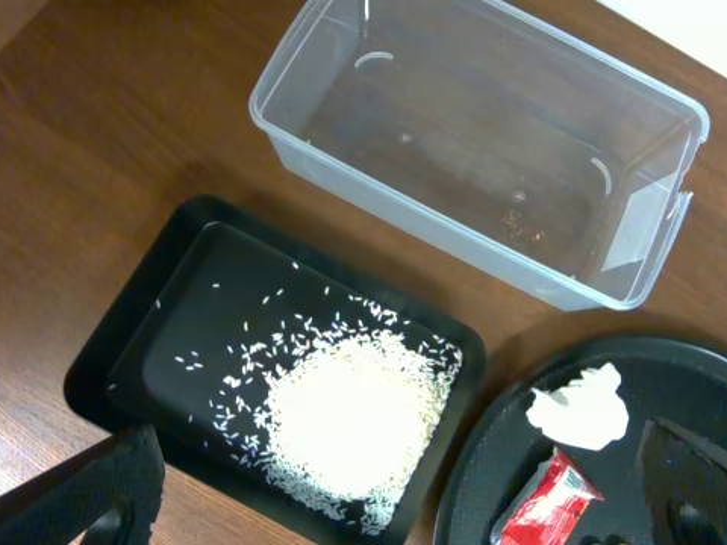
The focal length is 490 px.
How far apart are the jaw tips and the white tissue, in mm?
323 mm
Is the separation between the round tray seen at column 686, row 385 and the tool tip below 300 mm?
No
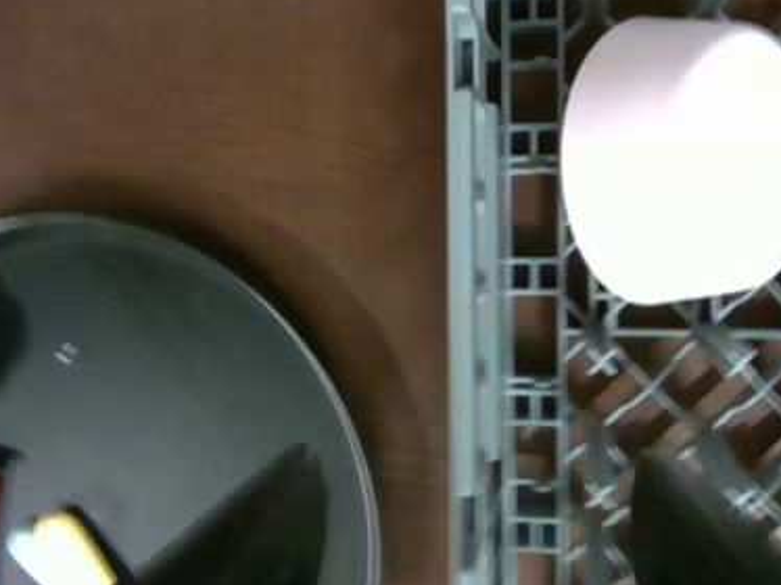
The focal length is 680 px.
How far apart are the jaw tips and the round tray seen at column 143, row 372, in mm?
364 mm
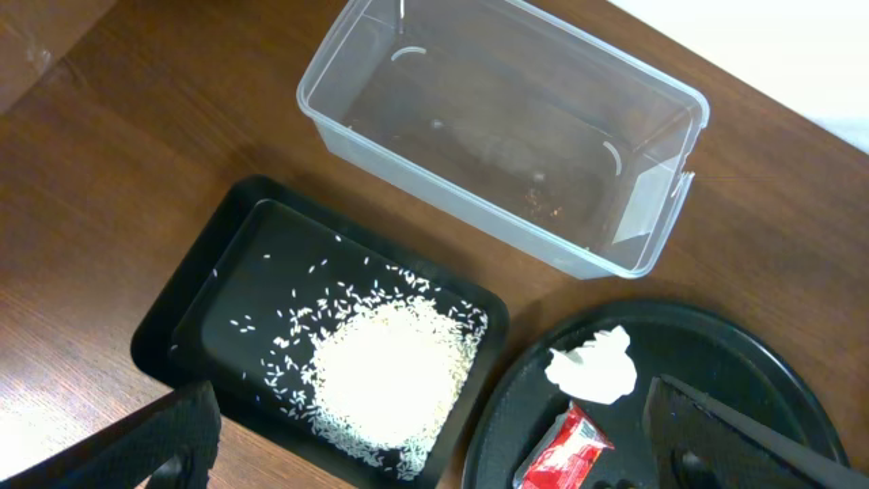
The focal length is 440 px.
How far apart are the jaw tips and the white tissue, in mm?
324 mm
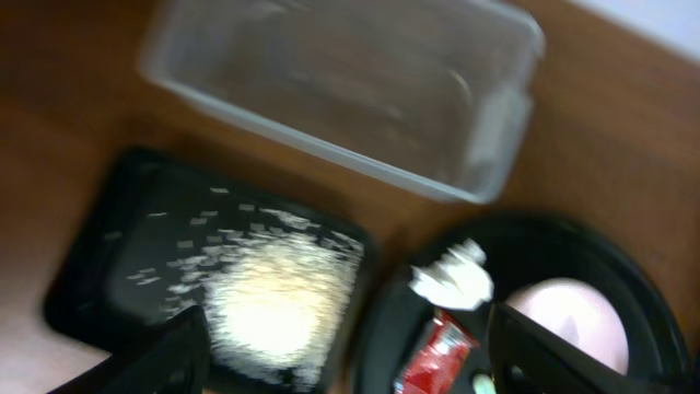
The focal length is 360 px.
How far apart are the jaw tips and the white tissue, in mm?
277 mm
